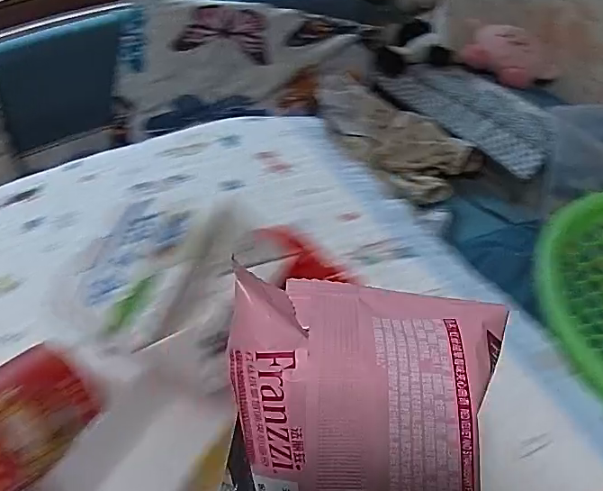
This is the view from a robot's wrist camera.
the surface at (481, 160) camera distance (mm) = 1134
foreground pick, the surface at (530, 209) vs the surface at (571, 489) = surface at (571, 489)
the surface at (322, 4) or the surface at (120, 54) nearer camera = surface at (120, 54)
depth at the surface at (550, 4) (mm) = 1124
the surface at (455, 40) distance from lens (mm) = 1222
